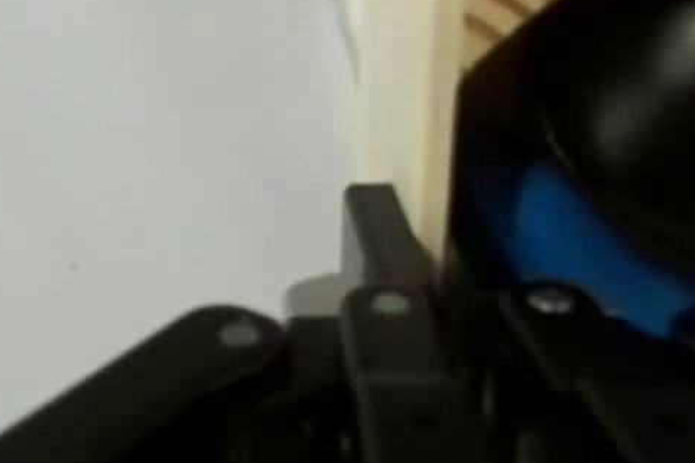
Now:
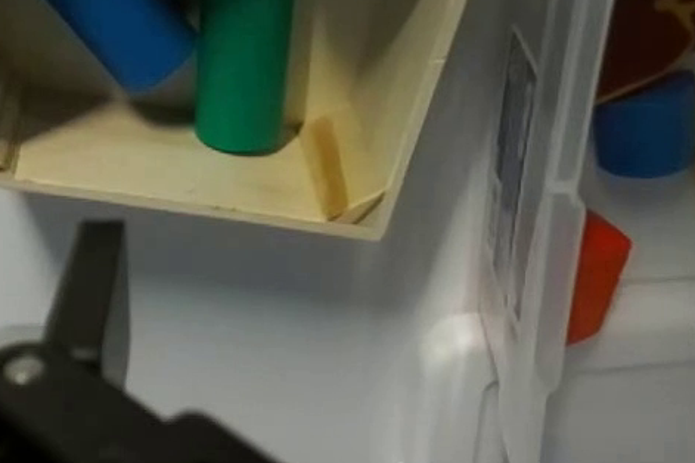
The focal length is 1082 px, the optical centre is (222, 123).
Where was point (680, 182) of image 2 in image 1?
out of view
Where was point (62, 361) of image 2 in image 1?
on the gripper
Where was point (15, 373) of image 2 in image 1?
on the gripper
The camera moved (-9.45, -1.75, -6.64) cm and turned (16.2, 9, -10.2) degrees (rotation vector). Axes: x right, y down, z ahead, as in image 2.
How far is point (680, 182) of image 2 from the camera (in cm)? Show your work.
Match in image 1: out of view, so can't triangulate
Depth: about 40.2 cm
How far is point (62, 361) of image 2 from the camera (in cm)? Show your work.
Match in image 1: it moves with the camera, so can't triangulate
Depth: about 11.7 cm
